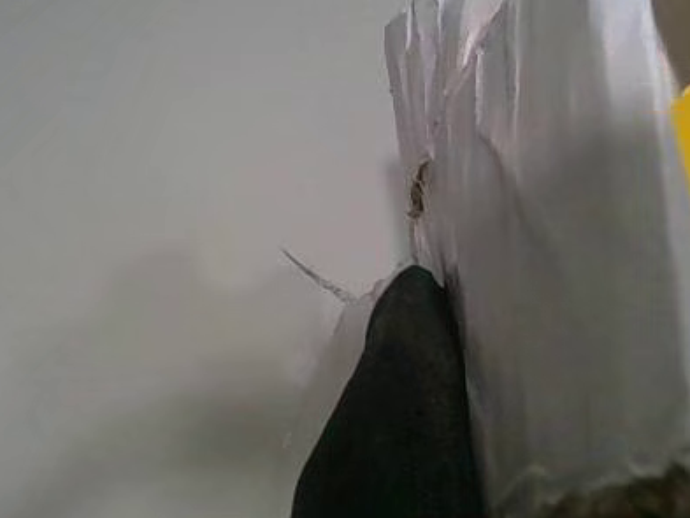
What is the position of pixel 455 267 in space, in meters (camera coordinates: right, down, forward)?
(0.012, 0.001, 0.077)

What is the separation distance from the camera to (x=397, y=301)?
0.082 metres

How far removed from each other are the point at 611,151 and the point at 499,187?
14mm

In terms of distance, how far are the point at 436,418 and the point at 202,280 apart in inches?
5.30

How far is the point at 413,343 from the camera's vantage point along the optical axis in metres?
0.073

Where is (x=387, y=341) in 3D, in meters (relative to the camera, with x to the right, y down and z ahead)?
(0.005, 0.009, 0.076)

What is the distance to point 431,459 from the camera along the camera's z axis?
63 mm

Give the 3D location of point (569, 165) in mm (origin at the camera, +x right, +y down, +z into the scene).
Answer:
(19, -8, 59)

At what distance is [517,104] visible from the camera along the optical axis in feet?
0.224

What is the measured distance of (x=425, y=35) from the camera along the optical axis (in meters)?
0.119

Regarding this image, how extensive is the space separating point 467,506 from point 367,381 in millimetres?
17

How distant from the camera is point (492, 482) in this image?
0.061m

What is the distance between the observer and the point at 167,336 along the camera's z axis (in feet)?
0.611

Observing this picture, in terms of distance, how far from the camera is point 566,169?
0.195ft

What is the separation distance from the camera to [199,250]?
0.197 meters

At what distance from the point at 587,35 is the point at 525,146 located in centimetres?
1.1
